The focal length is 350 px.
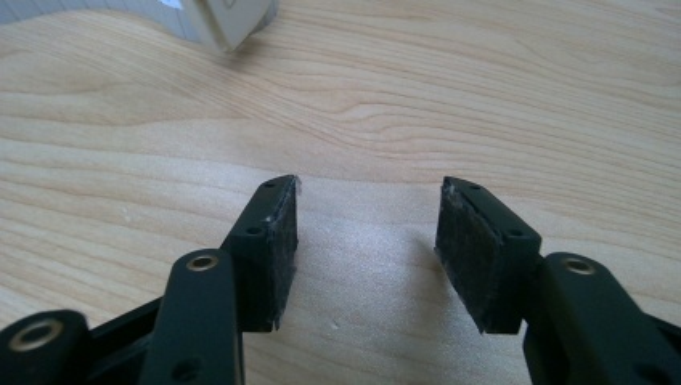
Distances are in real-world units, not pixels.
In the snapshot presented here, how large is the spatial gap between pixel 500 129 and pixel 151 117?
0.455 ft

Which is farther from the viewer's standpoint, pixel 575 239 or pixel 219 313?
pixel 575 239

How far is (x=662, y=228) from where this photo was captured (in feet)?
0.395

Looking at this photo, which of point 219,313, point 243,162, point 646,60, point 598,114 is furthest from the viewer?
point 646,60

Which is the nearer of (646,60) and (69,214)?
(69,214)

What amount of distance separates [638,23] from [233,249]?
9.28 inches

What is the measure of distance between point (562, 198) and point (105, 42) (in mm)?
204

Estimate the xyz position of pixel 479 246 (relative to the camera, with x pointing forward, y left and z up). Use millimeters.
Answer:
(75, -30, -12)

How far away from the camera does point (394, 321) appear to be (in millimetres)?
101

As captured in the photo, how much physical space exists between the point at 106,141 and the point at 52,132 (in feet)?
0.072

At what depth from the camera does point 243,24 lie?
0.142m

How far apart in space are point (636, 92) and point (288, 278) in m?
0.175

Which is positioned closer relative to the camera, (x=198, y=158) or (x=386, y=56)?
(x=198, y=158)

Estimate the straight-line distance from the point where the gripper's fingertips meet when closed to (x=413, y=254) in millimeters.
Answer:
20

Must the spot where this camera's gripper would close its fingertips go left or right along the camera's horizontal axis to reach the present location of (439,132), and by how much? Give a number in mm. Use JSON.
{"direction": "right", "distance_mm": 31}

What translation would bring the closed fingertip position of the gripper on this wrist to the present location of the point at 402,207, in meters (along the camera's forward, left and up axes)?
(0.008, -0.013, 0.001)

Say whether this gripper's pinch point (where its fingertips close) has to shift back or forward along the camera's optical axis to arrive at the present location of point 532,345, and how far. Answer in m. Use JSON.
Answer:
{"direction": "back", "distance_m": 0.045}

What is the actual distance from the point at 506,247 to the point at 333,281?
0.054 metres

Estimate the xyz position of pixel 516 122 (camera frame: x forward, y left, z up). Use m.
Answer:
(0.143, -0.073, 0.029)

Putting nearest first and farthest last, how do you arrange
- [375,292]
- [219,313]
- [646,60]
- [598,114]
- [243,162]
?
[219,313] < [375,292] < [243,162] < [598,114] < [646,60]

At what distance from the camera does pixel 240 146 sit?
0.429 ft

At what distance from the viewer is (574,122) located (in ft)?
0.474

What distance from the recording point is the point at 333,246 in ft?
0.367

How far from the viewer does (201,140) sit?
13.1 cm

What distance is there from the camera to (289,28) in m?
0.169

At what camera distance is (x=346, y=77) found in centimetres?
15.2

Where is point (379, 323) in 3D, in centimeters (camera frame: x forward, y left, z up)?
(10.0, -1.1, -3.8)
